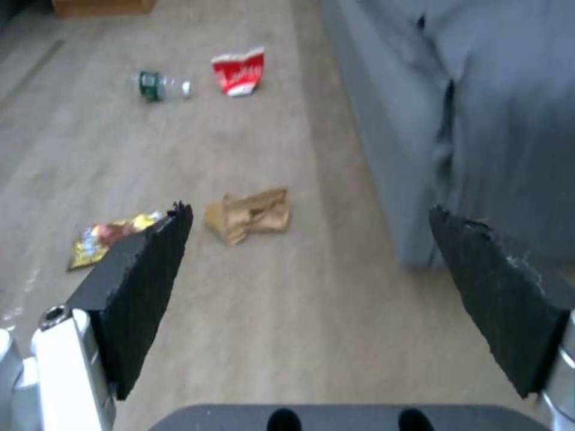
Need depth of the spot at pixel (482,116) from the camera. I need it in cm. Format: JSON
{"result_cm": 31.7}
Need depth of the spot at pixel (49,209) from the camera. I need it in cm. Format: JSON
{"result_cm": 66.3}
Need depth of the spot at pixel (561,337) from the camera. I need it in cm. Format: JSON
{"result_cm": 7.1}
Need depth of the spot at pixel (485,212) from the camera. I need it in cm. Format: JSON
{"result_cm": 38.5}
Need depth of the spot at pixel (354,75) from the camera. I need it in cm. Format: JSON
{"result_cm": 74.1}
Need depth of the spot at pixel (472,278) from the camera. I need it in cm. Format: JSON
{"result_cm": 9.7}
